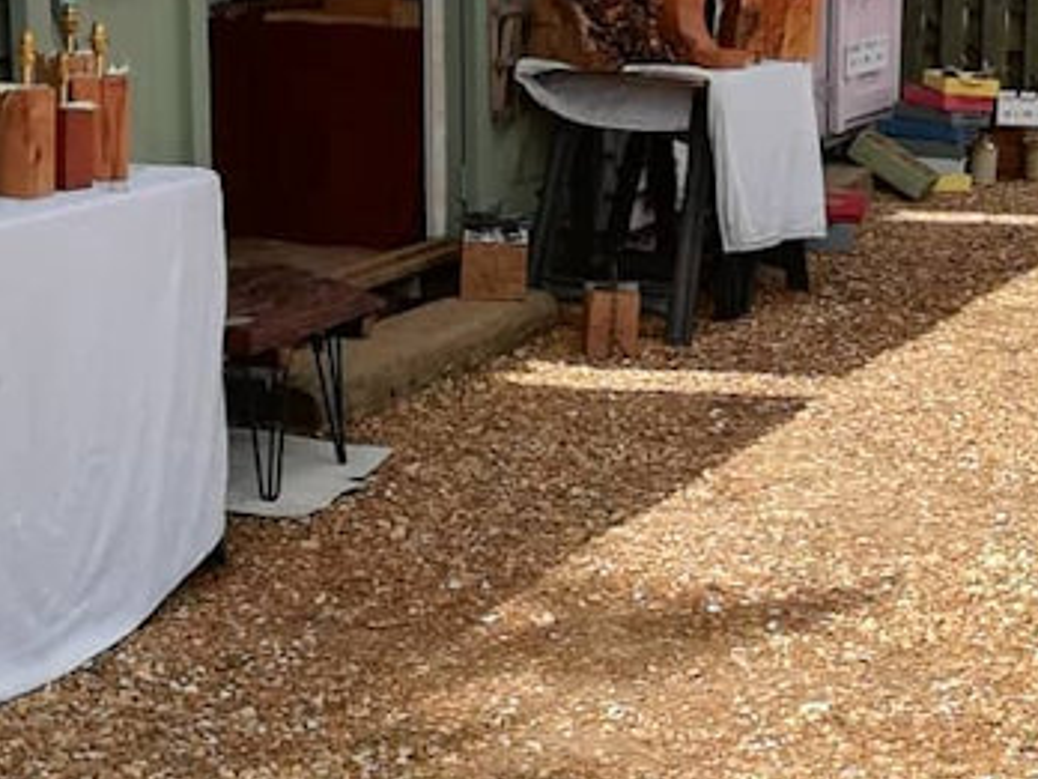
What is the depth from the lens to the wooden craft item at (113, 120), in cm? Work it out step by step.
Edges: (113, 71), (115, 182)
Physical size across the view ~ 21.3 cm
Size in pixels = sqrt((115 - 113)**2 + (182 - 71)**2) = 111 px
Focal length ~ 2390 px
Distance from the camera = focal length * physical size / size in pixels = 2390 * 21.3 / 111 = 458.6 cm
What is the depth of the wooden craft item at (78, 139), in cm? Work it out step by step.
Edges: (78, 99), (78, 191)
Physical size across the view ~ 17.2 cm
Size in pixels = 191 - 99 = 92 px
Distance from the camera = focal length * physical size / size in pixels = 2390 * 17.2 / 92 = 446.8 cm
